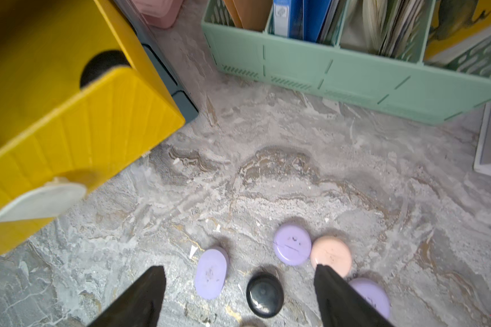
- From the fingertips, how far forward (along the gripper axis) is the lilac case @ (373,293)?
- 7.7 centimeters
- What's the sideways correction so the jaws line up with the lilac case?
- 15.5 centimeters to the right
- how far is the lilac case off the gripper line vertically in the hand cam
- 13.7 centimeters down
